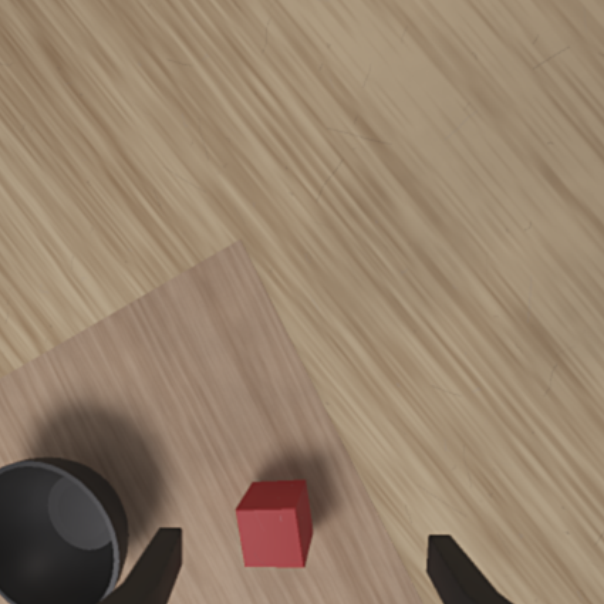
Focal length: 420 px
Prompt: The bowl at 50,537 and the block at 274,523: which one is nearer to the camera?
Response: It's the block.

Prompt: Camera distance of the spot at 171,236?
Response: About 24.1 centimeters.

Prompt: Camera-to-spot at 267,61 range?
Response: Roughly 22.8 centimeters from the viewpoint.

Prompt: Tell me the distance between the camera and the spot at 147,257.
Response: About 24.4 centimeters.

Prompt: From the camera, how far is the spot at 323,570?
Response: It's 23.2 centimeters away.

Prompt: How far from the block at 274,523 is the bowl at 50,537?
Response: Straight line: 16.7 centimeters.

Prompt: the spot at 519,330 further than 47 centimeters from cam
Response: no

